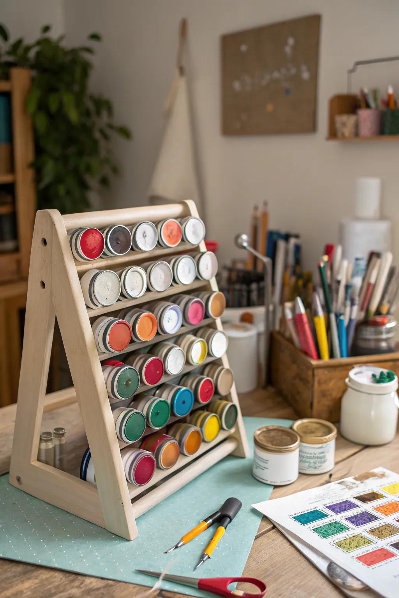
Prompt: how far apart the glass jar with gold lid at x=276, y=455 and the white canister at x=243, y=354
Report lengths in m. Answer in a sentence.
Response: The distance separating the glass jar with gold lid at x=276, y=455 and the white canister at x=243, y=354 is roughly 0.32 m.

Prompt: I need to know which of the white canister at x=243, y=354 and the yellow paint tin lid at x=315, y=430 is farther from the camera. Answer in a sentence.
Response: Of the white canister at x=243, y=354 and the yellow paint tin lid at x=315, y=430, the more distant from the viewpoint is the white canister.

Prompt: distance camera the glass jar with gold lid at x=276, y=455
Report lengths in m. Answer in a sentence.
Response: The glass jar with gold lid at x=276, y=455 appears at a camera distance of 1.22 m.

Prompt: What's the range from the camera to the yellow marker at x=320, y=328 in m? Answer in a sentence.
Response: The estimated depth of the yellow marker at x=320, y=328 from the camera is 1.40 m.

Prompt: Can you tell how far the point at x=184, y=279 is from the camera in m? Answer in a sentence.
Response: Along the camera's viewing axis, the point at x=184, y=279 is 1.24 m out.

Prompt: does the camera sit more than 2.1 m from the point at x=182, y=495
Reply YES or NO.
Response: NO

Prompt: how far between the yellow marker at x=320, y=328 and the yellow paint tin lid at x=315, y=430
Report lengths in m. Answer in a sentence.
Response: Between the yellow marker at x=320, y=328 and the yellow paint tin lid at x=315, y=430, the distance is 0.18 m.

